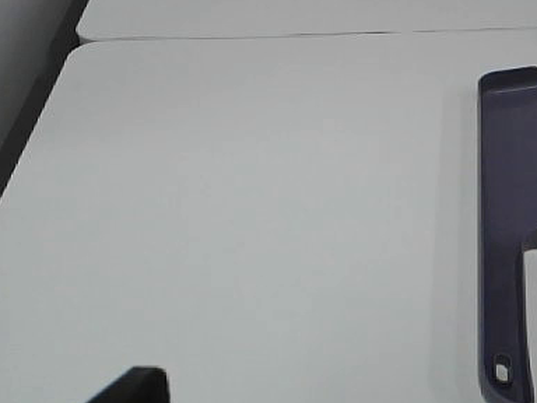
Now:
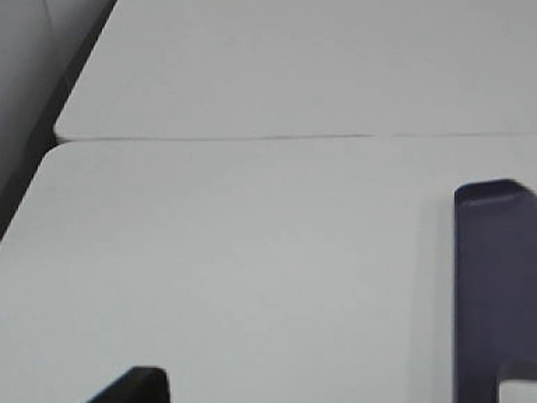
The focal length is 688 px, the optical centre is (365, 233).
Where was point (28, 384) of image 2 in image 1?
[66, 250]
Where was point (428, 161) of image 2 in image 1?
[453, 52]
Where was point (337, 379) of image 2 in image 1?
[365, 246]
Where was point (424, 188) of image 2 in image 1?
[449, 77]
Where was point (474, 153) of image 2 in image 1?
[500, 44]
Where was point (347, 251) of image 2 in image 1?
[373, 134]
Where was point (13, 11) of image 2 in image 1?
out of view
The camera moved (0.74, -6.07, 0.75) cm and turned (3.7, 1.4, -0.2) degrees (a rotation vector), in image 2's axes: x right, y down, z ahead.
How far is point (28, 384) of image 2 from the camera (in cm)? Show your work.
In image 1: (66, 250)
Lens distortion: small
Corrected for the turn = (66, 250) rotated by (-3.7, -1.4, 0.2) degrees = (45, 294)
Shift in y = 294 - 384 = -90 px
Pixels from centre = 294 - 233 = 61 px
Depth = (focal length * move down - pixels from centre * move ahead) / shift = (688 * (-6.07) - 61 * 0.75) / (-90) = (-4176.16 - 45.75) / (-90) = -4221.91 / (-90) = 46.9 cm
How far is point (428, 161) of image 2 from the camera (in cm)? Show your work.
In image 1: (453, 52)
Lens distortion: small
Corrected for the turn = (453, 52) rotated by (-3.7, -1.4, 0.2) degrees = (435, 99)
Shift in y = 99 - 161 = -62 px
Pixels from centre = 99 - 233 = -134 px
Depth = (focal length * move down - pixels from centre * move ahead) / shift = (688 * (-6.07) - (-134) * 0.75) / (-62) = (-4176.16 - (-100.5)) / (-62) = -4075.66 / (-62) = 65.7 cm
